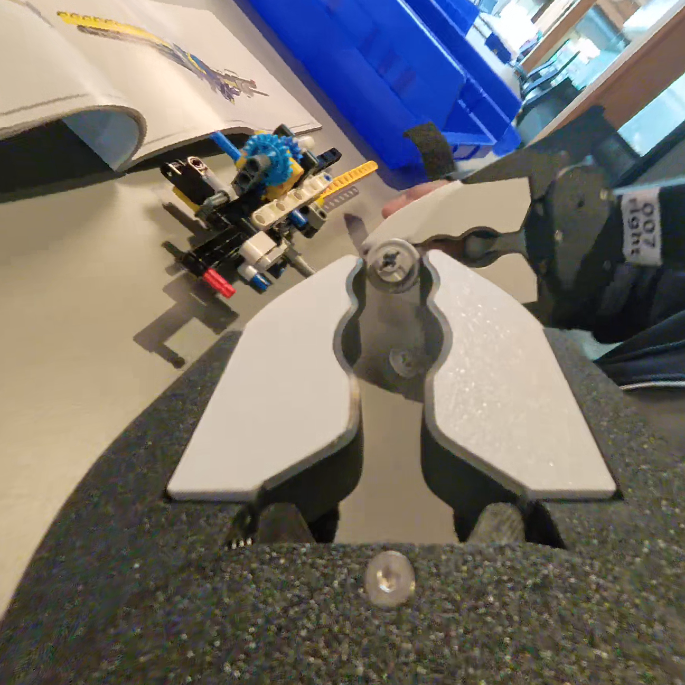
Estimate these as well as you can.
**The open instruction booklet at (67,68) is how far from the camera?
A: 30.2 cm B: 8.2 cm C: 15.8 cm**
C

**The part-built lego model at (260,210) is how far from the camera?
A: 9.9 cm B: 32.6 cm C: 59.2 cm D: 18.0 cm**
D

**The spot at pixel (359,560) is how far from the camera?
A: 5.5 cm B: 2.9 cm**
A

